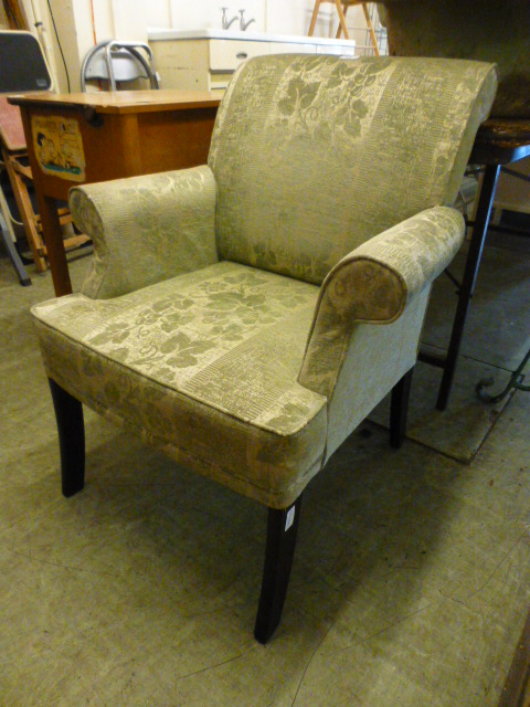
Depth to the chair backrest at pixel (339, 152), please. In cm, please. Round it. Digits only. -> 145
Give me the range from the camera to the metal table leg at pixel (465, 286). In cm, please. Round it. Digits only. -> 174
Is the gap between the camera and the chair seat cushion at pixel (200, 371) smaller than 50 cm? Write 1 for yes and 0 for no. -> 0
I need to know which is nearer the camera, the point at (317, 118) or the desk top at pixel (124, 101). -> point at (317, 118)
